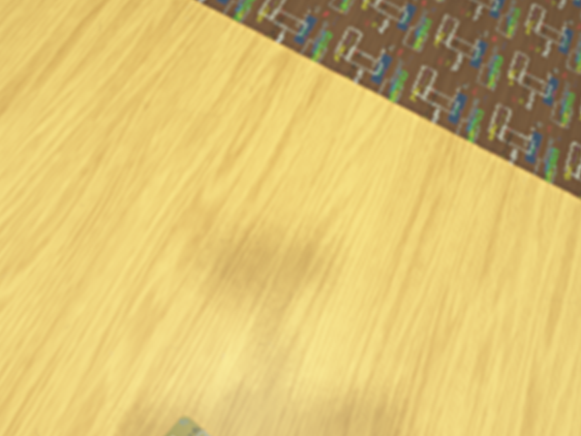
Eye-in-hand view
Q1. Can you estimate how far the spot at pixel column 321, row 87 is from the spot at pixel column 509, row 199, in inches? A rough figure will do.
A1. 5 in

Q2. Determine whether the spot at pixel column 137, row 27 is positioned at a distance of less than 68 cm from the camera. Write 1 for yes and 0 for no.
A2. 1

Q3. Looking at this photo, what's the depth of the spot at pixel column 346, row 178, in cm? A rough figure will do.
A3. 37 cm

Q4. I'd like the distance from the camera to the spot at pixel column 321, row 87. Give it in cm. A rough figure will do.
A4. 40 cm

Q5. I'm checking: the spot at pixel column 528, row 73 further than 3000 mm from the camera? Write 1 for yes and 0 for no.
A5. 0

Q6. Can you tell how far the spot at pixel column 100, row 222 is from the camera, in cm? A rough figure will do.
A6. 31 cm

